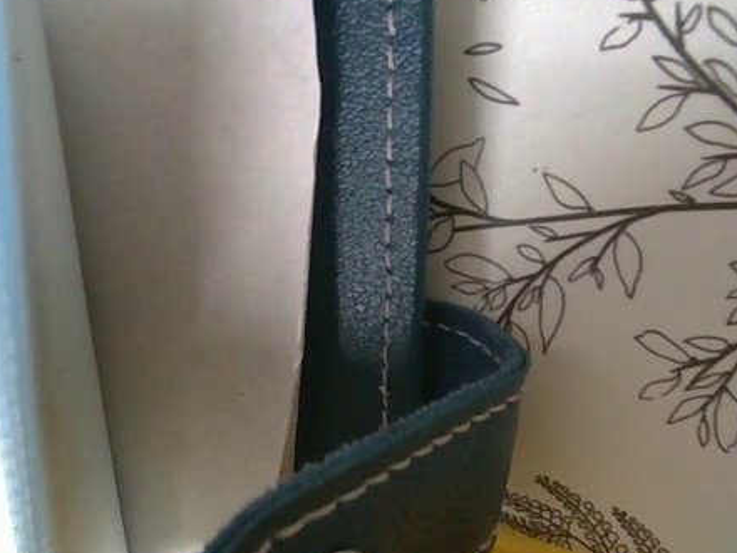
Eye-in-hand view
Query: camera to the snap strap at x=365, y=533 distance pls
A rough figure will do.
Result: Around 5 cm.
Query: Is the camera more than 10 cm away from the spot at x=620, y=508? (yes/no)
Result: no
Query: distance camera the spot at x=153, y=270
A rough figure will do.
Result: The camera is 8 cm from the spot at x=153, y=270.
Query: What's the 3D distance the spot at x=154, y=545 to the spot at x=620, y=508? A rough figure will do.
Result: Approximately 7 cm.
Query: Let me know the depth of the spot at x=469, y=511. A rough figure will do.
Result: Close to 6 cm.
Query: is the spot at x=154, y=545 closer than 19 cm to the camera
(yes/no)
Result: yes
